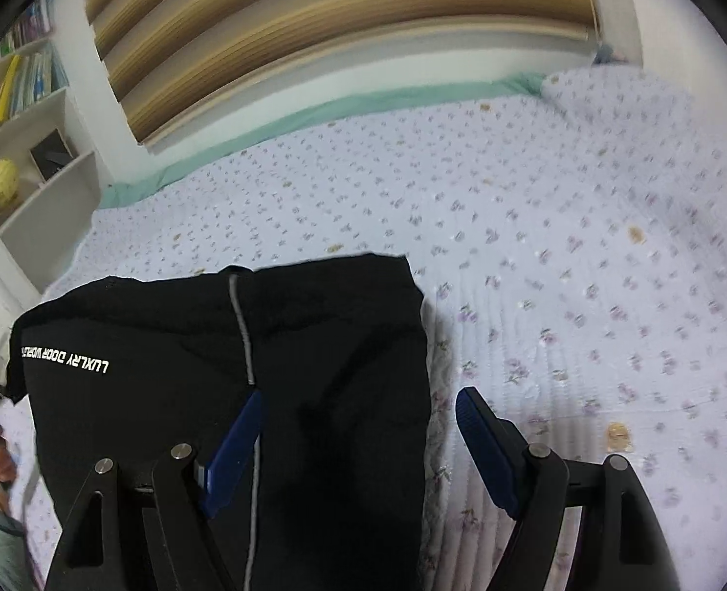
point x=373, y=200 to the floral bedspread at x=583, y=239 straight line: 0.25 metres
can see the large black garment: 1
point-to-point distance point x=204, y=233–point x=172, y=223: 0.19 metres
